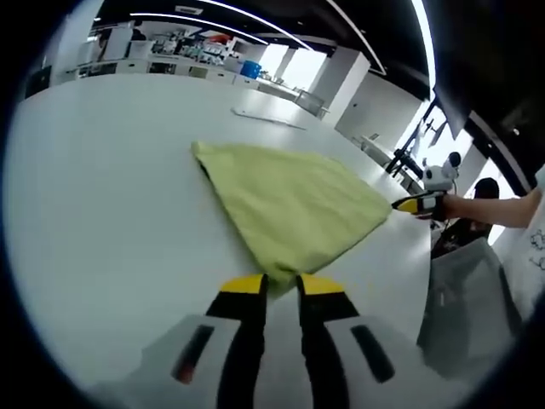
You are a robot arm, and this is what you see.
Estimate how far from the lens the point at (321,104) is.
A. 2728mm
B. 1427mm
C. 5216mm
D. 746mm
A. 2728mm
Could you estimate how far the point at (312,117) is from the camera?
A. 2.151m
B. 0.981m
B. 0.981m
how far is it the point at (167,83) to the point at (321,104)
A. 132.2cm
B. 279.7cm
B. 279.7cm
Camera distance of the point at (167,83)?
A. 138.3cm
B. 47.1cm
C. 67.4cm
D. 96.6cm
B. 47.1cm
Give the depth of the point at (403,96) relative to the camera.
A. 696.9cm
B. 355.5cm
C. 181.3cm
B. 355.5cm
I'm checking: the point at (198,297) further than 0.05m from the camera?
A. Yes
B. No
A. Yes
